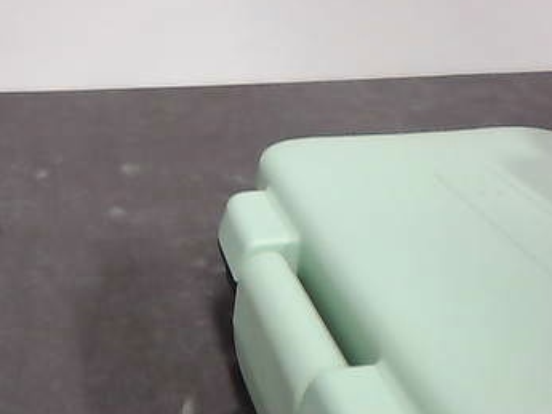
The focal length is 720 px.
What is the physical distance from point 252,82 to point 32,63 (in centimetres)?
21.4

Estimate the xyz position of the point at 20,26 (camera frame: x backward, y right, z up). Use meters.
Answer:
(-0.643, -0.226, 0.160)

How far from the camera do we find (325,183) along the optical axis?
31.5 cm

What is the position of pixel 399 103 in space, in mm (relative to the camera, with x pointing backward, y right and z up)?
(-707, 115, 97)

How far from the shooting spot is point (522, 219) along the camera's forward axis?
11.49 inches

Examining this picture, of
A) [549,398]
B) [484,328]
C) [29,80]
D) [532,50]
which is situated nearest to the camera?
[549,398]

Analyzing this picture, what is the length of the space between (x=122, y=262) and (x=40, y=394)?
116 millimetres

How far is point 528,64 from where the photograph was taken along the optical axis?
834mm

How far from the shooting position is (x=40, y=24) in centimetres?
64.9

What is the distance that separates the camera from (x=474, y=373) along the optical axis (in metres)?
0.20

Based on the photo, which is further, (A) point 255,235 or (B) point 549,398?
(A) point 255,235

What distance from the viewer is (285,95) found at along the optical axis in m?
0.72

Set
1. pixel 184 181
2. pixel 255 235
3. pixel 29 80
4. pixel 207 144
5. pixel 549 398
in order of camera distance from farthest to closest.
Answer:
pixel 29 80, pixel 207 144, pixel 184 181, pixel 255 235, pixel 549 398

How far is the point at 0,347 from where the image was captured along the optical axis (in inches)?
13.07

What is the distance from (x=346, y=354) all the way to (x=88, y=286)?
0.19m

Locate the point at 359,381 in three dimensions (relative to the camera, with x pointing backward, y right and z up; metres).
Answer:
(-0.210, 0.024, -0.051)

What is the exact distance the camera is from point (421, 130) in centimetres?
64.4

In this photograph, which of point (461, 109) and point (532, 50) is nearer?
point (461, 109)

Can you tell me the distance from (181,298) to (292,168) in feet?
0.34

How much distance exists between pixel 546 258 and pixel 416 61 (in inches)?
21.84

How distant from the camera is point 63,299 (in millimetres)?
373

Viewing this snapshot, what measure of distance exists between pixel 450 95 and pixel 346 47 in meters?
0.11
